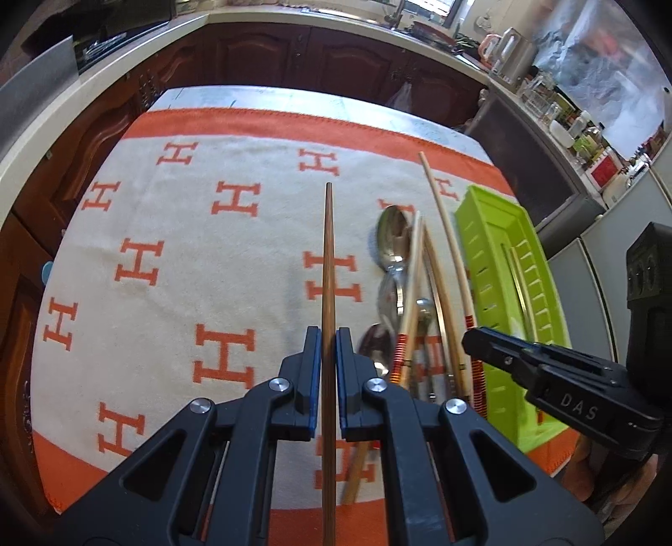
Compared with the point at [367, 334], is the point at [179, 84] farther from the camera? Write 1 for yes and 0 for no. 1
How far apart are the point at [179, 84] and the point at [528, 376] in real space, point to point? Around 89.1 cm
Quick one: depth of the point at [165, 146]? Around 25.5 cm
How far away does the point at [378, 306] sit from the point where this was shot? Around 21.7 cm
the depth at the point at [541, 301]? Around 24.0 cm
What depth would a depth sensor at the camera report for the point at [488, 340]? Around 13.6 cm
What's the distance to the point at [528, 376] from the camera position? Around 9.2 cm
